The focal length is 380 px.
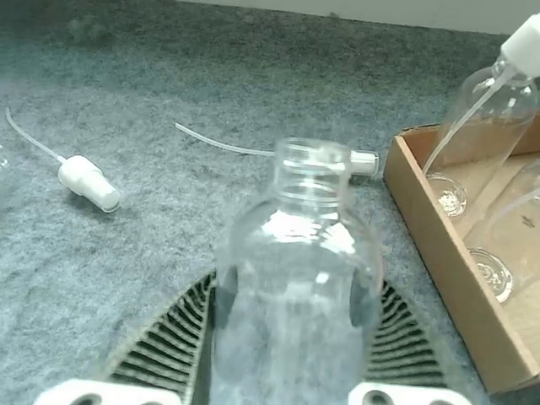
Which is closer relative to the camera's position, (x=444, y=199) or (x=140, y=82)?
(x=444, y=199)

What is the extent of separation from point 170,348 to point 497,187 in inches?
10.16

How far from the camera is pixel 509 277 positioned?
0.232m

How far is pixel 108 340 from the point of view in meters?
0.207

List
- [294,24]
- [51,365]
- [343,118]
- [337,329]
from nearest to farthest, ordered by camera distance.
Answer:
[337,329]
[51,365]
[343,118]
[294,24]

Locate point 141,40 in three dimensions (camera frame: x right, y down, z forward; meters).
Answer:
(-0.138, -0.162, 0.381)

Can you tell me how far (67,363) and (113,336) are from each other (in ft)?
0.082

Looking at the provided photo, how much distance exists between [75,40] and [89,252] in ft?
0.824

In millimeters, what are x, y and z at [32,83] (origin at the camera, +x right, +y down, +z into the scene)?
(-218, -105, 336)

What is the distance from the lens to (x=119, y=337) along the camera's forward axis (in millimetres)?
208

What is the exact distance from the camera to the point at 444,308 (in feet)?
0.732

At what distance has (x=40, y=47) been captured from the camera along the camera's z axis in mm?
370

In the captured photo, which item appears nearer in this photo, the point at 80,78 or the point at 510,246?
the point at 510,246

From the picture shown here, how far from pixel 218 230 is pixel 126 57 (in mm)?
220

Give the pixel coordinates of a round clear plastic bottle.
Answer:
(295,229)

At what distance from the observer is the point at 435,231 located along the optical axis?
0.218 meters

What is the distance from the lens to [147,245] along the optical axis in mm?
243

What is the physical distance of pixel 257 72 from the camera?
354 millimetres
